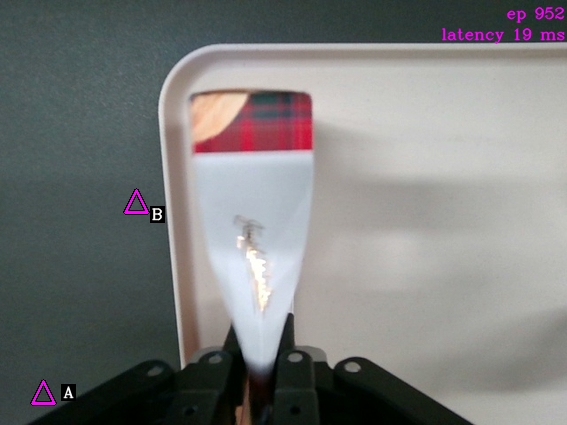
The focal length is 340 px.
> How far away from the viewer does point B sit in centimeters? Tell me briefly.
The z-distance from the camera to point B is 19.6 cm.
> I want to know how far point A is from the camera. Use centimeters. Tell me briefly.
Seen from the camera, point A lies at a depth of 21.8 cm.
